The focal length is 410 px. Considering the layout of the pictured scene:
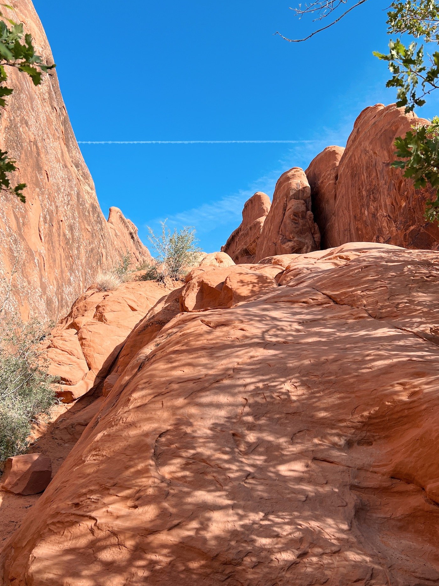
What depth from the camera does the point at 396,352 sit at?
377 centimetres

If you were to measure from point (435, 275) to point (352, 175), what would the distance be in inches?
452

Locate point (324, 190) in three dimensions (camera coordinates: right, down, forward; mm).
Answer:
(4882, -4781, 19201)

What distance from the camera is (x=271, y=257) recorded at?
9.39 m

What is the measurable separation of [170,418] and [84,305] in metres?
11.1

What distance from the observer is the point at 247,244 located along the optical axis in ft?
89.8

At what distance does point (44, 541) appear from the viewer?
2891 mm

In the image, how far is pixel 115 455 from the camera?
129 inches

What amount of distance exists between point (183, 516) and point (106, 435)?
1.17m

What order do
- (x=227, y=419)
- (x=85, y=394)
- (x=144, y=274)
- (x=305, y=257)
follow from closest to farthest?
(x=227, y=419) < (x=305, y=257) < (x=85, y=394) < (x=144, y=274)

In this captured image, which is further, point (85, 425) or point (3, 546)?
point (85, 425)

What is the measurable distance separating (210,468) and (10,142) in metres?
12.9

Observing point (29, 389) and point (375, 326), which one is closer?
point (375, 326)

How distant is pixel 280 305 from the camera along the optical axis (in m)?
5.38

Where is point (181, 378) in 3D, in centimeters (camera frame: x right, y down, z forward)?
(-35, 80, 387)

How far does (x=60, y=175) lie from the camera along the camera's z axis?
16.5m

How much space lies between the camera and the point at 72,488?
127 inches

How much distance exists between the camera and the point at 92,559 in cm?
264

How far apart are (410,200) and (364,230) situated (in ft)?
7.58

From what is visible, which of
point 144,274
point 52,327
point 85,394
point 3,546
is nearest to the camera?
point 3,546

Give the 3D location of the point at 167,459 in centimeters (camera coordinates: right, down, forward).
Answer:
(-39, 123, 309)

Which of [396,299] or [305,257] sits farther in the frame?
[305,257]

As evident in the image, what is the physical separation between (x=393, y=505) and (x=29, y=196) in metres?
13.9
